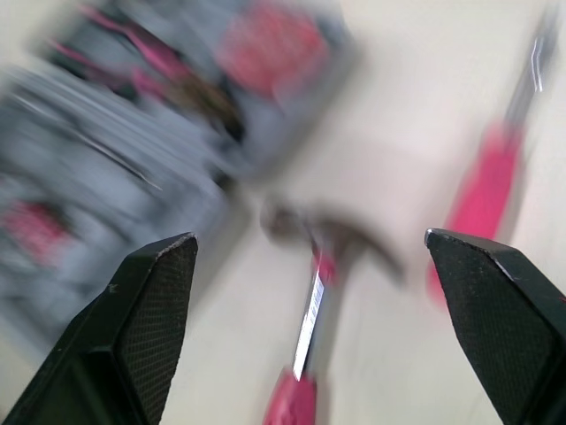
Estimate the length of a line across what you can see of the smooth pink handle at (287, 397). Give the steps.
Actual size ≈ 2.0 cm
Endpoints: (272, 397), (315, 399)
Size in the image = sqrt((315 - 272)^2 + (399 - 397)^2) = 43 px
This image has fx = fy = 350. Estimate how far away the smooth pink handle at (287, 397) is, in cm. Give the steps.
Depth = focal length * actual size / size in the image = 350 * 2.0 / 43 = 16.3 cm
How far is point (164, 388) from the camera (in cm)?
7.4
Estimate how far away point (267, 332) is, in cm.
17.5
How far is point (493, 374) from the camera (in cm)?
7.2
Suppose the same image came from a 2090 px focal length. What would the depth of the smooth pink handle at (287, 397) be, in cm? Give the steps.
Depth = focal length * actual size / size in the image = 2090 * 2.0 / 43 = 97.2 cm
